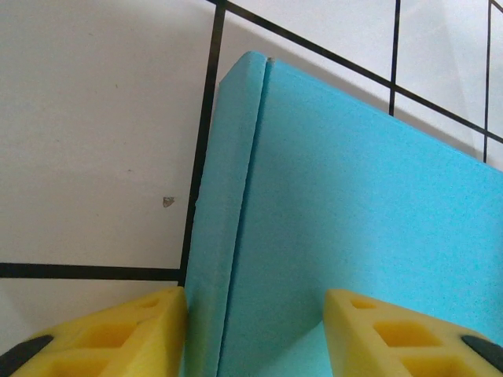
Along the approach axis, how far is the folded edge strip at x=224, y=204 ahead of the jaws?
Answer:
Still 0.7cm.
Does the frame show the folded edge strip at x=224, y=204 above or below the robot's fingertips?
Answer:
In the frame, the folded edge strip at x=224, y=204 is above the robot's fingertips.
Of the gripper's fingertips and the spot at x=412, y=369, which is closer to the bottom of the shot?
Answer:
The spot at x=412, y=369 is closer to the bottom edge than the gripper's fingertips.
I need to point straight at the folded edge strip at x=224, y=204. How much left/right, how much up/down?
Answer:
Move 0.9cm left and 3.0cm up to align with the folded edge strip at x=224, y=204.
